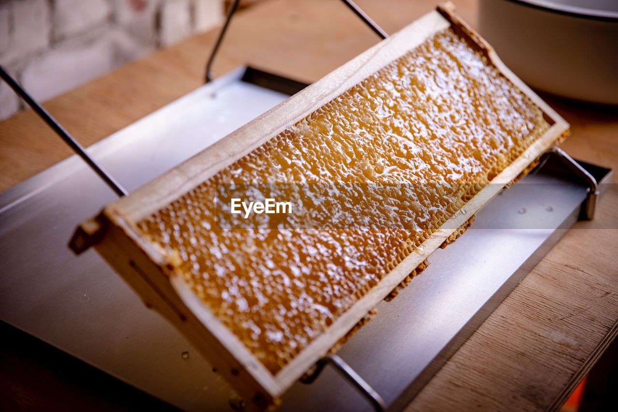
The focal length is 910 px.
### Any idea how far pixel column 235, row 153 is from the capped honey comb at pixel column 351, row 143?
The distance separating pixel column 235, row 153 and the capped honey comb at pixel column 351, row 143 is roughly 110 millimeters.

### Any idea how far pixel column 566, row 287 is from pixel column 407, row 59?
The distance separating pixel column 566, row 287 and pixel column 407, row 59 is roughly 267 millimeters.

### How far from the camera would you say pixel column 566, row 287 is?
Pixel column 566, row 287 is at a depth of 872 millimeters.

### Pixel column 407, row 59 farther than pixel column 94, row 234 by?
Pixel column 407, row 59 is farther from the camera than pixel column 94, row 234 by 185 millimeters.

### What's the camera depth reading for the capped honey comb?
The camera sees the capped honey comb at a depth of 790 millimeters.

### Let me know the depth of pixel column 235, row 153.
The picture puts pixel column 235, row 153 at a depth of 740 millimeters.

